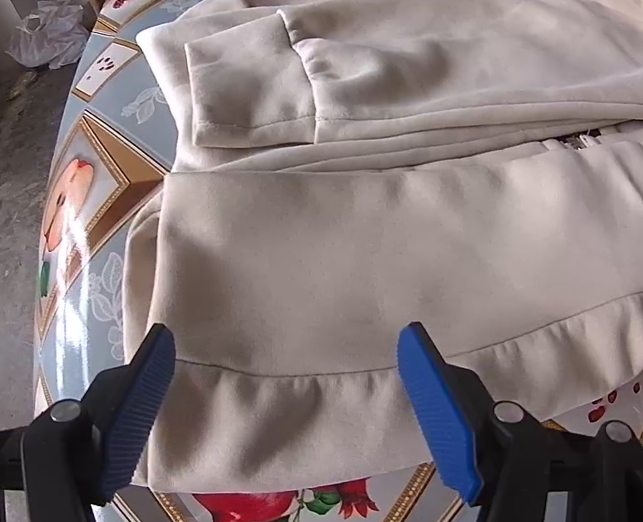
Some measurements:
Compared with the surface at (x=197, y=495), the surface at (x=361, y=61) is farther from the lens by 3 in.
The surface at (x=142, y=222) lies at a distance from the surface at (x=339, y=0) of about 8 in.
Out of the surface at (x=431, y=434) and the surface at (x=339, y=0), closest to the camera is the surface at (x=431, y=434).
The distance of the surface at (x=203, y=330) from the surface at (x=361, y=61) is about 7 in.
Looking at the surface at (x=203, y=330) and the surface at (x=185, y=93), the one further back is the surface at (x=185, y=93).
